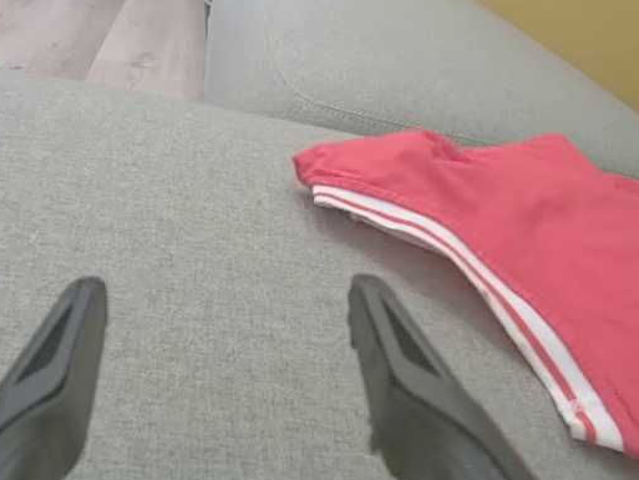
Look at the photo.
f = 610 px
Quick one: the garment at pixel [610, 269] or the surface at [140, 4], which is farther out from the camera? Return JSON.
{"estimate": "surface at [140, 4]"}
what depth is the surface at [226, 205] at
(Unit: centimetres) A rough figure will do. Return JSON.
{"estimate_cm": 29}
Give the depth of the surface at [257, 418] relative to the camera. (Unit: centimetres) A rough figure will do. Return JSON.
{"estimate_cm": 19}
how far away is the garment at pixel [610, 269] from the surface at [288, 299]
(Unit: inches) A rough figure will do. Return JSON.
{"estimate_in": 6}
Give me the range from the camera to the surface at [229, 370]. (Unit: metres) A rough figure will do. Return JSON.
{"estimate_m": 0.21}
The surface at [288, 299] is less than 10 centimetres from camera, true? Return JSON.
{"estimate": false}
